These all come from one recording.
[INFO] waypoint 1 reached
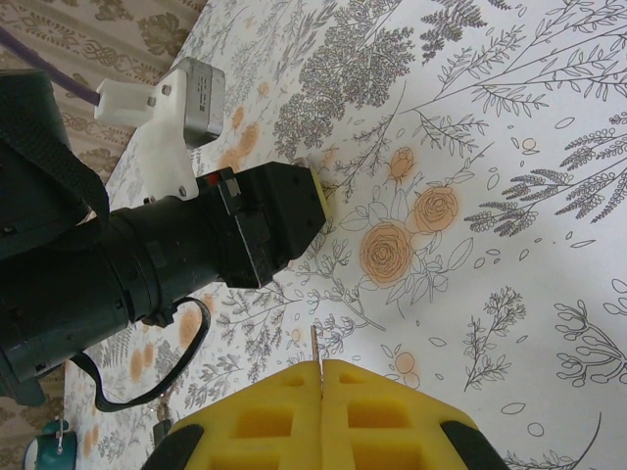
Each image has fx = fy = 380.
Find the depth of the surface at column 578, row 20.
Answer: The camera sees the surface at column 578, row 20 at a depth of 0.178 m.
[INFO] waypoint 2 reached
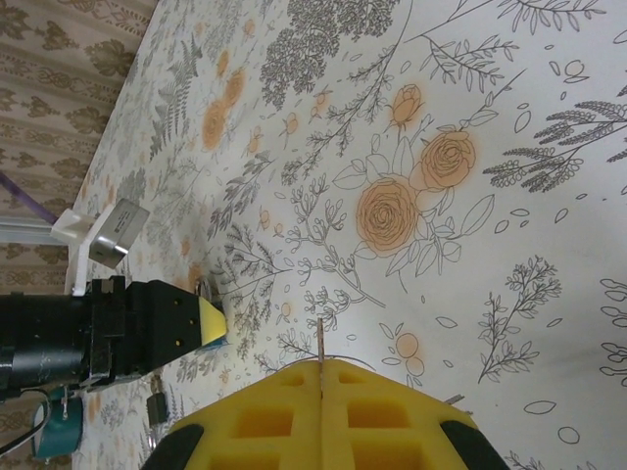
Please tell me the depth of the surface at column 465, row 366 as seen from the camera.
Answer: In camera coordinates, the surface at column 465, row 366 has a depth of 0.160 m.
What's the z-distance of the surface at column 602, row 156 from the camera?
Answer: From the viewpoint of this photo, the surface at column 602, row 156 is 0.130 m away.
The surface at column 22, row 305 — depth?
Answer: Measured from the camera, the surface at column 22, row 305 is 0.220 m away.
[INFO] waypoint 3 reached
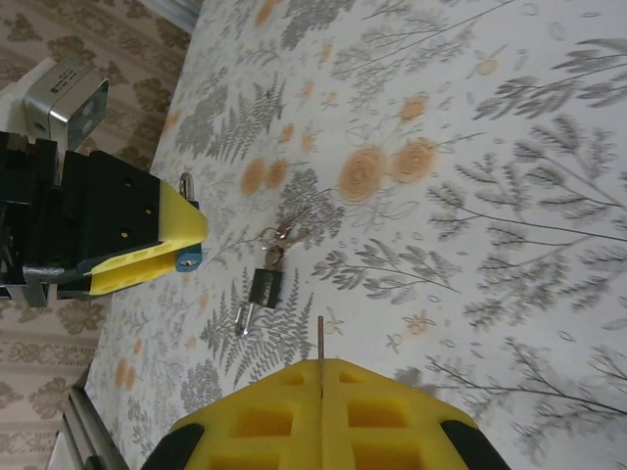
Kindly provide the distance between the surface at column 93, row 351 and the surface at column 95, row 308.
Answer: The segment joining the surface at column 93, row 351 and the surface at column 95, row 308 has a length of 0.075 m.
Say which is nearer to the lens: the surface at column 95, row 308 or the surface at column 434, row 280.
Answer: Comparing how far the surface at column 95, row 308 and the surface at column 434, row 280 are from the camera, the nearer is the surface at column 434, row 280.
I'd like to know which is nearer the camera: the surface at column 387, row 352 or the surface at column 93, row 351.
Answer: Of the surface at column 387, row 352 and the surface at column 93, row 351, the shallower in depth is the surface at column 387, row 352.
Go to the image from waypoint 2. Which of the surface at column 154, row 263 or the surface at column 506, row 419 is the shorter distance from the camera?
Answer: When the surface at column 154, row 263 and the surface at column 506, row 419 are compared by distance to the camera, the closer is the surface at column 506, row 419.
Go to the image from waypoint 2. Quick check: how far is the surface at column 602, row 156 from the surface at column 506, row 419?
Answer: The surface at column 602, row 156 and the surface at column 506, row 419 sit about 0.103 m from each other.
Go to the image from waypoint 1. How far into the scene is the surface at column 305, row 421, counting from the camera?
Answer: Along the camera's viewing axis, the surface at column 305, row 421 is 0.065 m out.
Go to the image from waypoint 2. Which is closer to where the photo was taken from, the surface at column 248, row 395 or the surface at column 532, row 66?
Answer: Of the surface at column 248, row 395 and the surface at column 532, row 66, nearest the camera position is the surface at column 248, row 395.
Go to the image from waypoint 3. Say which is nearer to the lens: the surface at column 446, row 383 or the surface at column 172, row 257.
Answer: Comparing how far the surface at column 446, row 383 and the surface at column 172, row 257 are from the camera, the nearer is the surface at column 446, row 383.
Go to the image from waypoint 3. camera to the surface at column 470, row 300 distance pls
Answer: The range from the camera to the surface at column 470, row 300 is 0.183 m.
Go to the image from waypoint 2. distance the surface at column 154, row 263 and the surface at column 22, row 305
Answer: The distance from the surface at column 154, row 263 to the surface at column 22, row 305 is 0.215 m.
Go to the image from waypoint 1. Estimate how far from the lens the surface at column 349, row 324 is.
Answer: The distance from the camera to the surface at column 349, row 324 is 0.249 m.
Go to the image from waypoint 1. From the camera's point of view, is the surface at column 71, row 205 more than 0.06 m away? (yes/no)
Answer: Yes.
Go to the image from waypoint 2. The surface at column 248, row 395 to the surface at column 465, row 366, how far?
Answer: Going straight from the surface at column 248, row 395 to the surface at column 465, row 366 covers 0.118 m.
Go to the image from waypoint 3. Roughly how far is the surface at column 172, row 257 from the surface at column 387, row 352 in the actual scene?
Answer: The vector from the surface at column 172, row 257 to the surface at column 387, row 352 has a length of 0.145 m.
